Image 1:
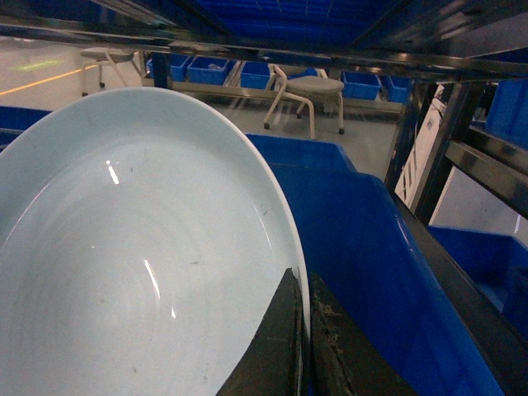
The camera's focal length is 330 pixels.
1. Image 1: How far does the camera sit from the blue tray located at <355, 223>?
541 millimetres
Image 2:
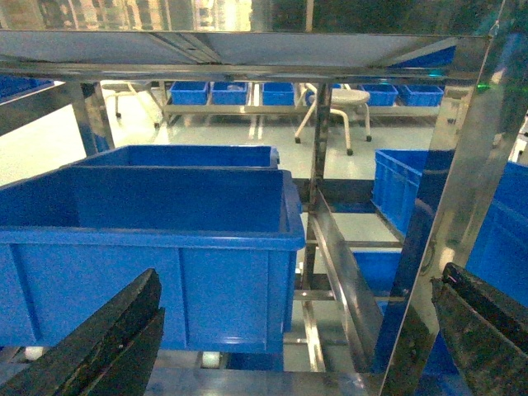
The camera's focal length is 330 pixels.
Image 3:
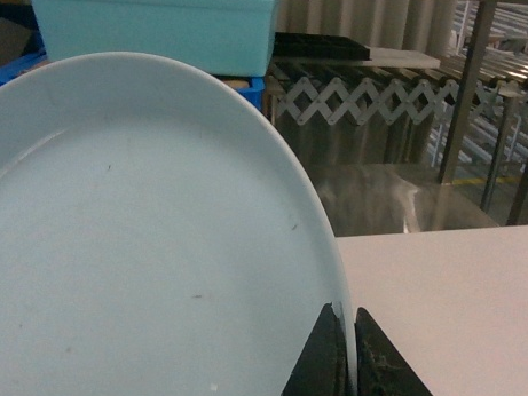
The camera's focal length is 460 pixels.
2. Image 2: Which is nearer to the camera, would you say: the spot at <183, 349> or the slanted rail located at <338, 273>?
The spot at <183, 349>
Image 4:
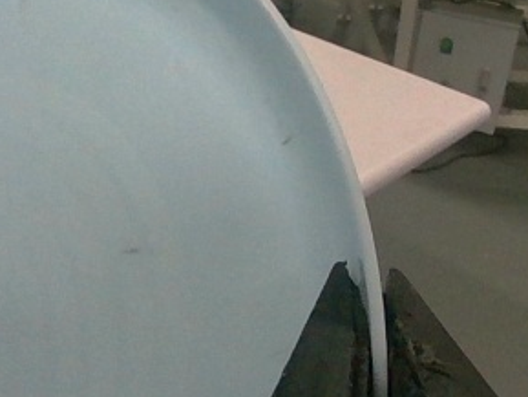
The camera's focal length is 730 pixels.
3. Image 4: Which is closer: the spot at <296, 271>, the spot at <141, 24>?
The spot at <296, 271>
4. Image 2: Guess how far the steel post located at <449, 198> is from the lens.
243 millimetres
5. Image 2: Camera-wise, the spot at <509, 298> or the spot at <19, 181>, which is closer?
The spot at <509, 298>
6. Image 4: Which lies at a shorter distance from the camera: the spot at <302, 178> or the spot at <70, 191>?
The spot at <302, 178>
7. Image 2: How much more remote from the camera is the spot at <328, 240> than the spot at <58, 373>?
711 millimetres
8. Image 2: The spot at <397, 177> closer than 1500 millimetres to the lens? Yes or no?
Yes
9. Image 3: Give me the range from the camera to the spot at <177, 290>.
128 millimetres
